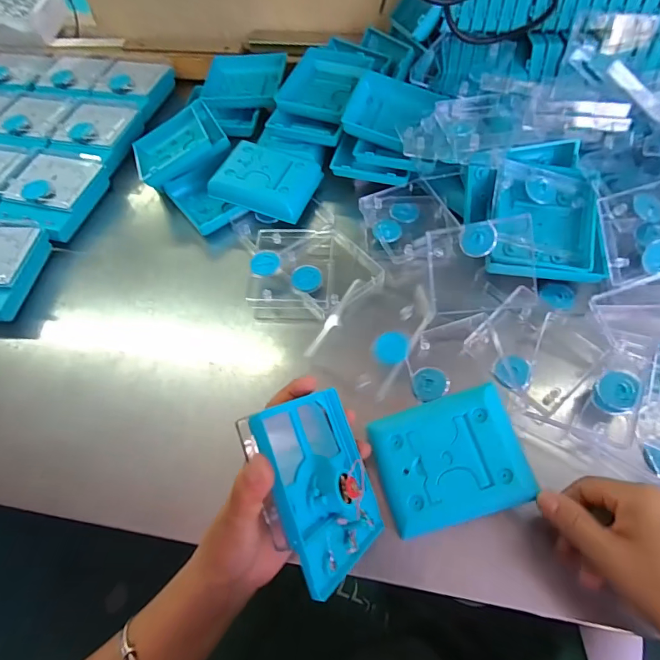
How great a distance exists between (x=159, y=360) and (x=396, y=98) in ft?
1.359

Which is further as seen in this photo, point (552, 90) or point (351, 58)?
point (351, 58)

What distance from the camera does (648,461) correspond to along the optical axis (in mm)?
330

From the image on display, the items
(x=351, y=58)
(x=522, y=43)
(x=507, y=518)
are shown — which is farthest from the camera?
(x=351, y=58)

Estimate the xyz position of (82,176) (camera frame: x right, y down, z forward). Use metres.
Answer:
(-0.304, -0.188, 0.518)

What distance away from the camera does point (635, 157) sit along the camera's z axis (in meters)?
0.445

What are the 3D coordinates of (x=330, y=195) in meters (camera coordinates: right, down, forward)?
(0.002, -0.175, 0.542)

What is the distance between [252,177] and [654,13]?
0.471 metres

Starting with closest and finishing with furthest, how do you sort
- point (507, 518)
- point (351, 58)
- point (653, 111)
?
point (507, 518) → point (653, 111) → point (351, 58)

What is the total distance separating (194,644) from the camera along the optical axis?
277mm

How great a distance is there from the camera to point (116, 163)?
0.555m

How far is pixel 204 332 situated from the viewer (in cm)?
43.0

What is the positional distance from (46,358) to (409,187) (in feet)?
1.441

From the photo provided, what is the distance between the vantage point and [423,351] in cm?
40.2

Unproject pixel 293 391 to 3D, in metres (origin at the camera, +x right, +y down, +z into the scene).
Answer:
(-0.026, 0.047, 0.312)

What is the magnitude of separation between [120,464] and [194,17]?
0.691 m

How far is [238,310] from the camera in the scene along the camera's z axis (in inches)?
17.64

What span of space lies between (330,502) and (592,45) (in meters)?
0.542

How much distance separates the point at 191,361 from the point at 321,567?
0.784ft

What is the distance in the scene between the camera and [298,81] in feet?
1.787

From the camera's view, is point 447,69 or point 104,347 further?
point 447,69

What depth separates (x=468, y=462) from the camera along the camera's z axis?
30.5 centimetres

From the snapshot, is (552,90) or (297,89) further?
(297,89)
